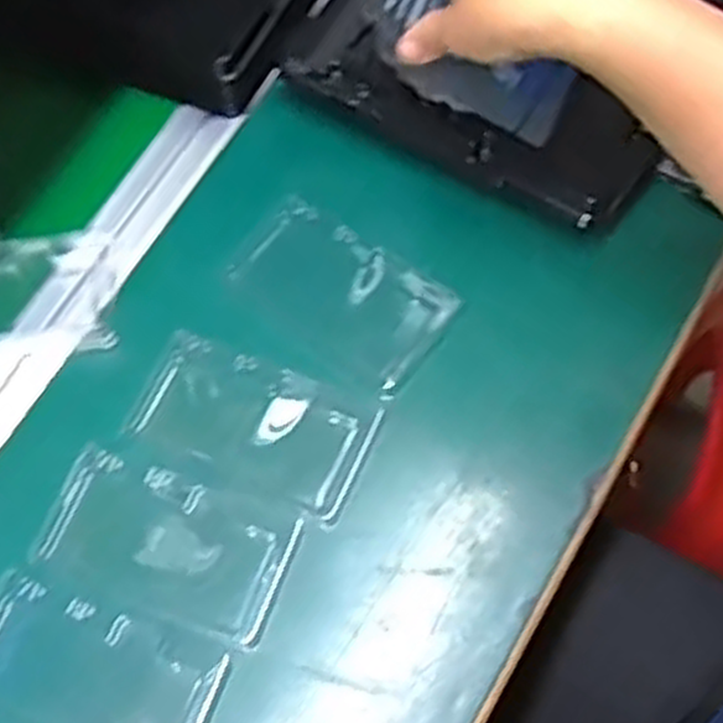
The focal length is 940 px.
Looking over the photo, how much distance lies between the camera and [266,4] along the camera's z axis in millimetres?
616

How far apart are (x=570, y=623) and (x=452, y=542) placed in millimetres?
211

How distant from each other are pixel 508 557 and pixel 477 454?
0.061m

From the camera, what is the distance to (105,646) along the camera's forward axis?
1.470 feet

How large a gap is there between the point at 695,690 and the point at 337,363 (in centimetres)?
32.4

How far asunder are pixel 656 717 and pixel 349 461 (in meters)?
0.294

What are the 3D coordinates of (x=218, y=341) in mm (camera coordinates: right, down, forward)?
(-81, -10, 536)

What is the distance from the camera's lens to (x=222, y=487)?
490 millimetres

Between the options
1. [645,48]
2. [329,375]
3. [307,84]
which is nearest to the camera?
[645,48]

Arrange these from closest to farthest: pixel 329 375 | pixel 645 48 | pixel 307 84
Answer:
pixel 645 48 < pixel 329 375 < pixel 307 84

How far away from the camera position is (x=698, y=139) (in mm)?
455

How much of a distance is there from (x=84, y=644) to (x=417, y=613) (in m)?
0.168

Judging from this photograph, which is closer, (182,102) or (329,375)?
(329,375)

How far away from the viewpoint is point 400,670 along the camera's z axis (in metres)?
0.448

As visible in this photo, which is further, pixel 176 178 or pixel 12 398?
pixel 176 178

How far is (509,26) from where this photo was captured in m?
0.469

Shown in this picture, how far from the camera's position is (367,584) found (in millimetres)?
471

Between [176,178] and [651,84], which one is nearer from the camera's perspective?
[651,84]

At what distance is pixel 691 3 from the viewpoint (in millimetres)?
452

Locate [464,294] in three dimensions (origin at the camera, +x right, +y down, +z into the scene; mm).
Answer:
(57, -35, 556)

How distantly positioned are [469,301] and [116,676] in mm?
284

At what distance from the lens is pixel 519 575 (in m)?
0.471

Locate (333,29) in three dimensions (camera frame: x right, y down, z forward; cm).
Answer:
(-1.9, -19.5, 60.7)
